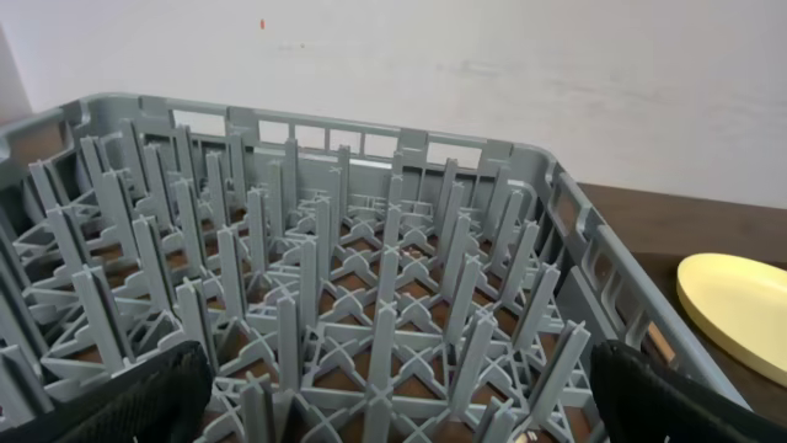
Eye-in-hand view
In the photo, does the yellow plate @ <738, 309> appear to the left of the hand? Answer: no
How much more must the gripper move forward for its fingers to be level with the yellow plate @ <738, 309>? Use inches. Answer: 9.4 in.
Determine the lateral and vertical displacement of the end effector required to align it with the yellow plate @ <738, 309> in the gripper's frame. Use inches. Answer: Right 13.2 in, then down 6.9 in.
